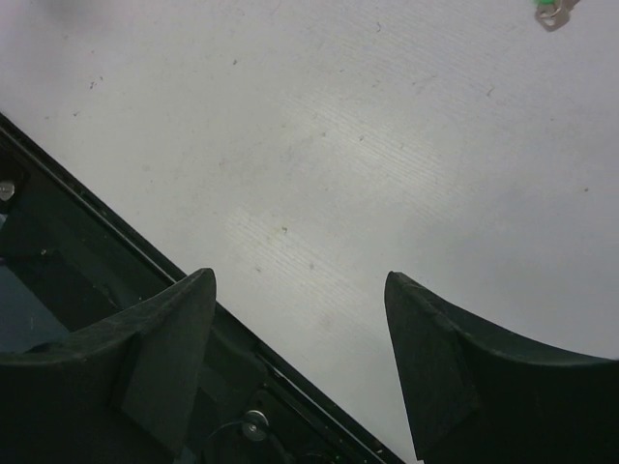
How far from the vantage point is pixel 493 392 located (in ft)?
0.22

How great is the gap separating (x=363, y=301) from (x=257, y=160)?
17.8 centimetres

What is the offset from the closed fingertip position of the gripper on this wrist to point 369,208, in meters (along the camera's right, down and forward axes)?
(0.062, -0.040, 0.210)

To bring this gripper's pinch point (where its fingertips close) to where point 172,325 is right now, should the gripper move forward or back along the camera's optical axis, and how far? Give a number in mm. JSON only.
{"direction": "back", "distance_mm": 47}

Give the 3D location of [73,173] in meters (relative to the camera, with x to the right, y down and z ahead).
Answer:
(-0.297, -0.073, 0.480)

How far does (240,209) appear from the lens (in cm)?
40.2

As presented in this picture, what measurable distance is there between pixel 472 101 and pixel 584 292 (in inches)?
7.24

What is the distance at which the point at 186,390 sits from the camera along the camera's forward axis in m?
0.11

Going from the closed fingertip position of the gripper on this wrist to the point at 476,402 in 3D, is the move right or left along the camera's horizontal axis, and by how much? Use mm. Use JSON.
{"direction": "right", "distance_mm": 35}

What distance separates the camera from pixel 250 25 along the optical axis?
0.40 meters

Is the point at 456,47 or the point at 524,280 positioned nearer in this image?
the point at 524,280

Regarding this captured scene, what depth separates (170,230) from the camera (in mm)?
430

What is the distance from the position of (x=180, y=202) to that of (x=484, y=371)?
40.2 centimetres

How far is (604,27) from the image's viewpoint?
0.996 ft

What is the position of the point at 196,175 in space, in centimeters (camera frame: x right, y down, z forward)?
(-12.2, -6.1, 42.0)

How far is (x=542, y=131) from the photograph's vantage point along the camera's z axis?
0.32 meters

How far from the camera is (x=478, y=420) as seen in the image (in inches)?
2.83

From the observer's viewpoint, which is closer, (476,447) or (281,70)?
(476,447)

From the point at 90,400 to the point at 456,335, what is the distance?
0.07 m

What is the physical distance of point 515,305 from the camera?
1.044 feet

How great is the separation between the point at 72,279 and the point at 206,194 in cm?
21.8

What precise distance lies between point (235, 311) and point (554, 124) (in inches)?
13.46

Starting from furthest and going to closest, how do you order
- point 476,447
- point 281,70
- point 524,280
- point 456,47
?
point 281,70, point 456,47, point 524,280, point 476,447

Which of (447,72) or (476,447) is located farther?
(447,72)

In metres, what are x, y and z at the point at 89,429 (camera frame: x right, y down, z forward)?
(-0.037, 0.034, 0.064)

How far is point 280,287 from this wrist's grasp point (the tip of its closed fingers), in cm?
24.0

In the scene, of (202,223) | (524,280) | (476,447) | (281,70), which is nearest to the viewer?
(476,447)
